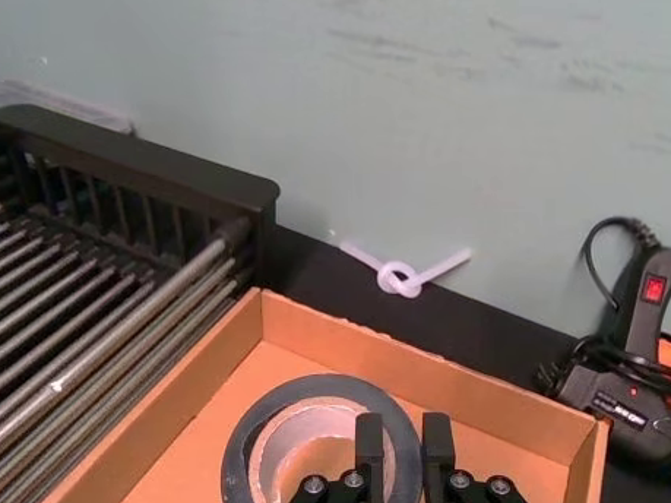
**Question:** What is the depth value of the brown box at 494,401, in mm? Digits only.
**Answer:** 296

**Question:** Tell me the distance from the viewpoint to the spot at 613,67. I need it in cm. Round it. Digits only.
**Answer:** 27

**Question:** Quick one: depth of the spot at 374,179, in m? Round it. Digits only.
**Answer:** 0.39

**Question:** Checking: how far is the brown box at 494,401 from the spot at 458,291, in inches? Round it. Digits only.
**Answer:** 5

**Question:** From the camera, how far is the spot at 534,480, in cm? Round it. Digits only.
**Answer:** 29

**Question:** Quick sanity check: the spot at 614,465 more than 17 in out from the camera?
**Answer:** no

